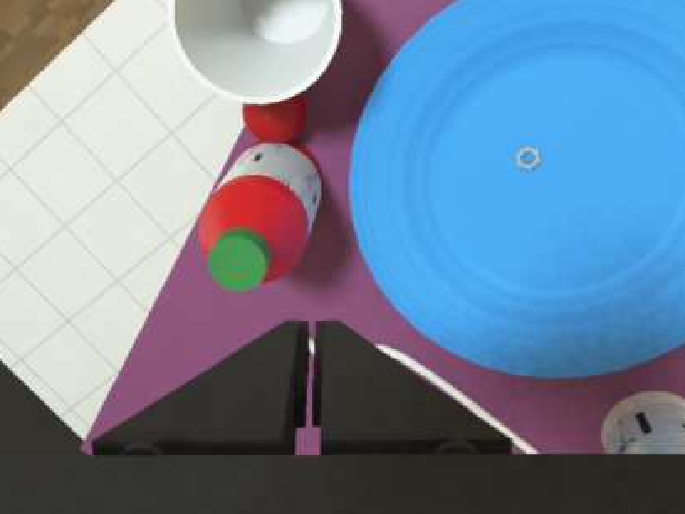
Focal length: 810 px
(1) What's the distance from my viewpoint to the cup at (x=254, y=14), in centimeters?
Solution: 49.1 centimeters
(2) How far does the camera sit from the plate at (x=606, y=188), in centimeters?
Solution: 51.8 centimeters
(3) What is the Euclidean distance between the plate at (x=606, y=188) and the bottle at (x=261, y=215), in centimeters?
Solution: 23.3 centimeters
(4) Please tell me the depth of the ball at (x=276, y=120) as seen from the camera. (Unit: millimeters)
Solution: 480 millimeters
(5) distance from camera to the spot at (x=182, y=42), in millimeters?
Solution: 399 millimeters
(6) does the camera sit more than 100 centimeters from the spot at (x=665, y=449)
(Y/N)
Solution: N
